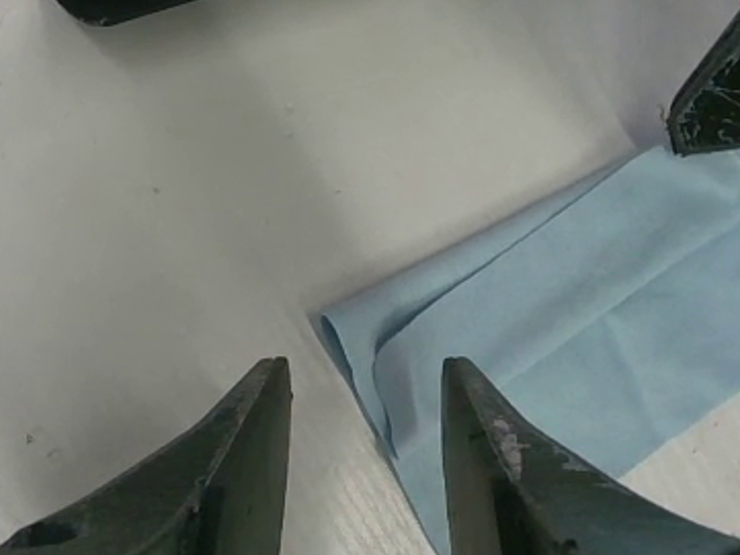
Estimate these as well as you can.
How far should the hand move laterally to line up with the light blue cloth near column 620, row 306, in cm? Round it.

right by 7

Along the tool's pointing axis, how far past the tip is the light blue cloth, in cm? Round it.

5

